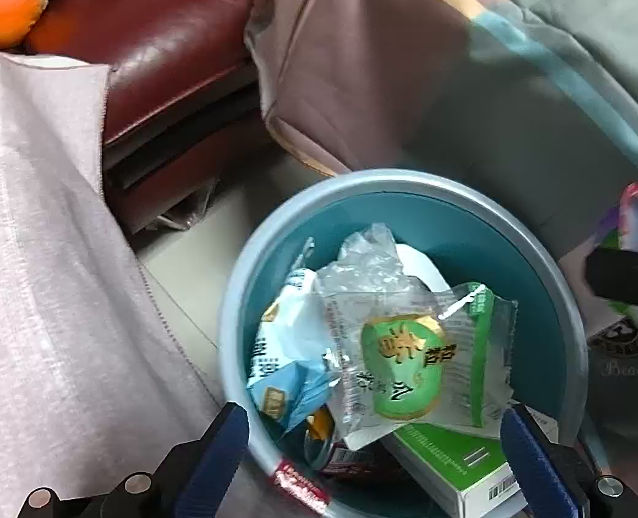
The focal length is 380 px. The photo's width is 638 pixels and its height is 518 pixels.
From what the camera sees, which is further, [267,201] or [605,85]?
[267,201]

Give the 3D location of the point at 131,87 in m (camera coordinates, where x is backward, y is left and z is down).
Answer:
(-0.374, 0.227, -0.209)

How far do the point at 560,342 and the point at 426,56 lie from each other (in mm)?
225

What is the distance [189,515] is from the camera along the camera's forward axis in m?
0.07

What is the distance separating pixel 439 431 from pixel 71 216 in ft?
0.84

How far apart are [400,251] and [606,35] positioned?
22.7 cm

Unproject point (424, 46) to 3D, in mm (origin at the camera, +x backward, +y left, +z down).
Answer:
(-232, -68, -156)

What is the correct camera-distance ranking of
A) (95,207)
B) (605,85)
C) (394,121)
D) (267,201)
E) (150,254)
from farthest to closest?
(267,201)
(150,254)
(394,121)
(95,207)
(605,85)

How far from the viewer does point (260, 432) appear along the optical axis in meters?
0.17

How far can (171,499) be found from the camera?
0.209 feet

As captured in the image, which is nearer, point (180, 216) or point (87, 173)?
point (87, 173)

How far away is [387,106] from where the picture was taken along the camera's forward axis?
292mm

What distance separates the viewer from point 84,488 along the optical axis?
0.298 ft

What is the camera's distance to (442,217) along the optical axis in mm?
271

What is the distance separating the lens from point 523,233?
24.0 cm

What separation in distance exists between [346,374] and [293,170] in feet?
2.30

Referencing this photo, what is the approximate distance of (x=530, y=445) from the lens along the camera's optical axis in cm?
7.7

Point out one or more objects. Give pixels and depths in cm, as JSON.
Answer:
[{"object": "green box", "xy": [462, 466], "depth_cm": 15.1}, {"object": "striped quilt", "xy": [506, 68], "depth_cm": 19.2}, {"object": "green label", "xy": [405, 366], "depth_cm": 15.7}, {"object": "blue-and-white packet", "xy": [283, 353], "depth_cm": 19.8}, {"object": "round blue trash bin", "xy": [399, 180], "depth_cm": 25.1}, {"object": "dark red leather sofa", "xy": [155, 37], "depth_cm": 38.6}]
